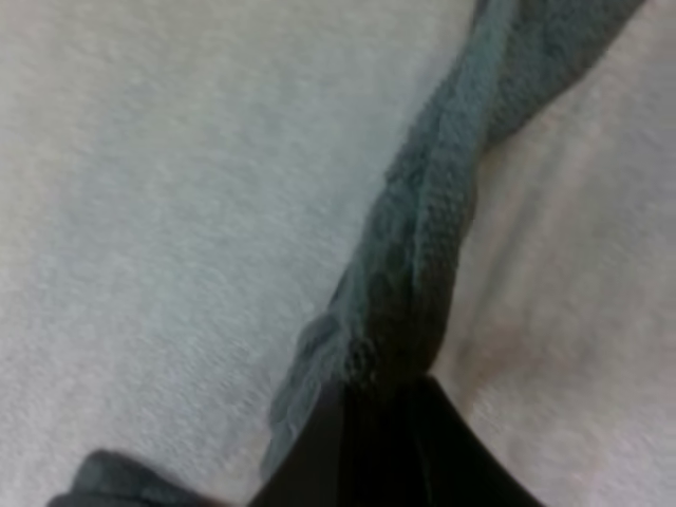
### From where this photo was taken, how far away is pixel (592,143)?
The depth is 38.1cm.

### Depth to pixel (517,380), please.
38.8cm, roughly.

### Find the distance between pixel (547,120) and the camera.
Pixel (547,120) sits about 37.9cm away.

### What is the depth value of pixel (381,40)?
It's about 41.6cm away.

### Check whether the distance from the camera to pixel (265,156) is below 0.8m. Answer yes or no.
yes

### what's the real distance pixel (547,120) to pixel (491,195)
Somewhere around 5.4cm.

